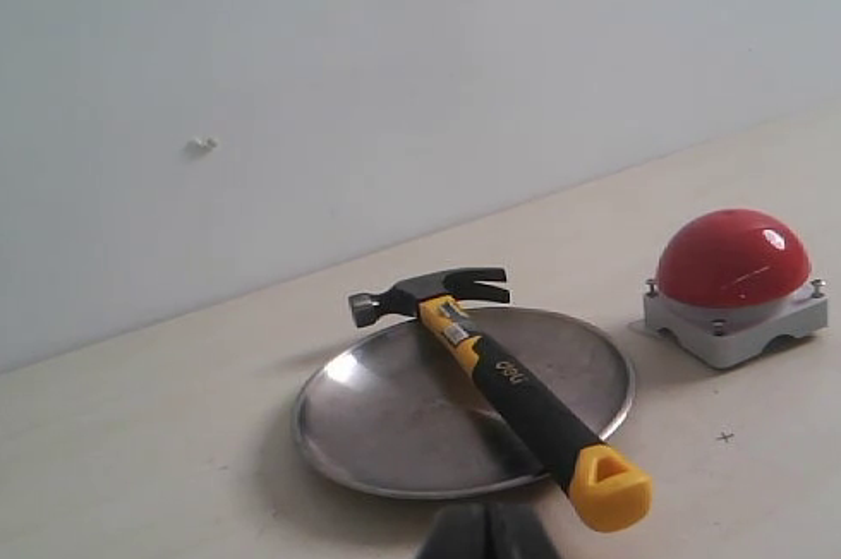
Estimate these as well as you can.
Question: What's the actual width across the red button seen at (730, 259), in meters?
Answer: 0.086

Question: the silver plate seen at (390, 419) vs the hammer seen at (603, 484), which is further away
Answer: silver plate

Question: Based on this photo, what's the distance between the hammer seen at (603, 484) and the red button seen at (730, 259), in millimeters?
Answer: 207

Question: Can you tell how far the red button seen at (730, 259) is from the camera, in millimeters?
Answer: 507

